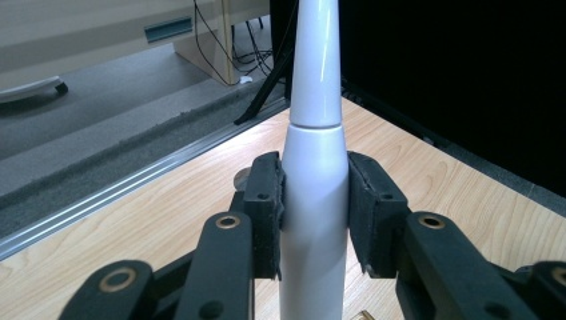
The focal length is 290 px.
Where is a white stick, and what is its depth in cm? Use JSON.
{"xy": [315, 156], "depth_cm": 9.0}
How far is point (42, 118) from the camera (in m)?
1.369
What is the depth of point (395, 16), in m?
0.883
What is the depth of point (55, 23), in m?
0.967
